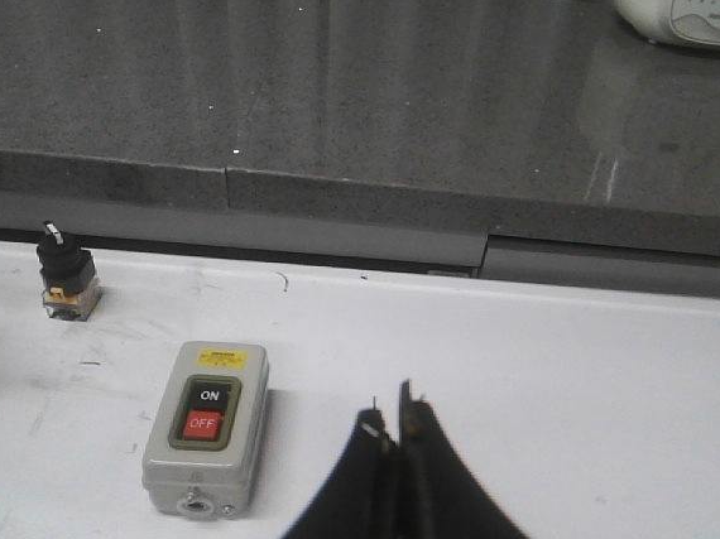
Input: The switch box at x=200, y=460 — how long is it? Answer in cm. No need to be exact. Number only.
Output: 11
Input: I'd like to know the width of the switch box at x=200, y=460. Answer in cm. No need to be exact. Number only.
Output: 6
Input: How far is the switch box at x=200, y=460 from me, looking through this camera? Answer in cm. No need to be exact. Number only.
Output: 34
